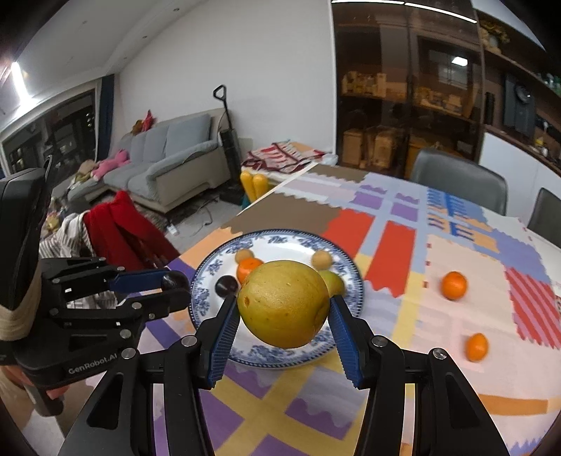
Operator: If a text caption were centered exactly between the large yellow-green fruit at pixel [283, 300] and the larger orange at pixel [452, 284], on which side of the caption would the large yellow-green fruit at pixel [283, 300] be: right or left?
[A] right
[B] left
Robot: [B] left
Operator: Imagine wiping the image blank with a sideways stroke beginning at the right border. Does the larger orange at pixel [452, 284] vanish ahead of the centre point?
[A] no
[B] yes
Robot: [B] yes
